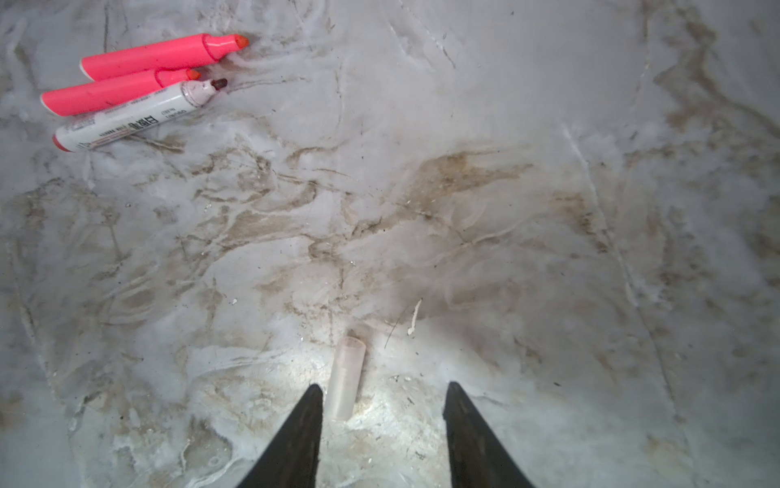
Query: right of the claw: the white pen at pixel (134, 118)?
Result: No
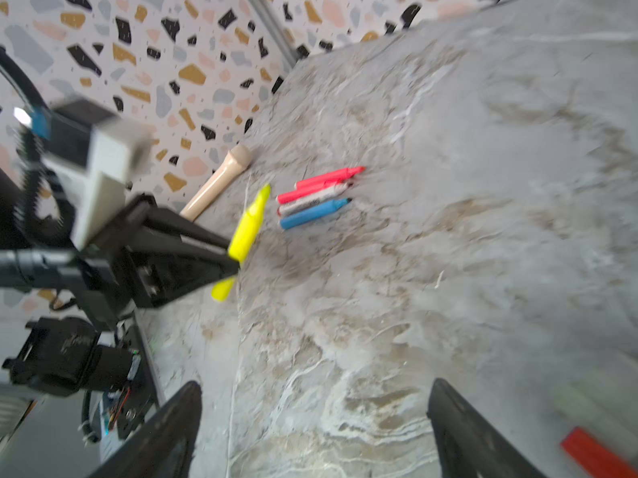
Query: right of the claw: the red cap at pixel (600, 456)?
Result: Yes
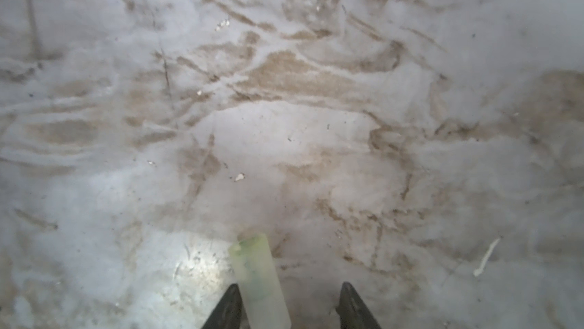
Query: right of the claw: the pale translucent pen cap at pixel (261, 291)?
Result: No
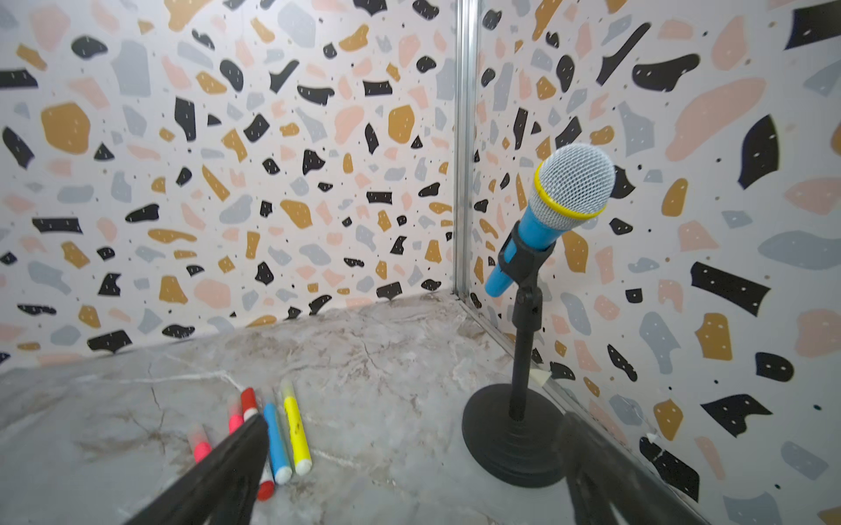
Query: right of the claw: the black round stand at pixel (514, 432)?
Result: Yes
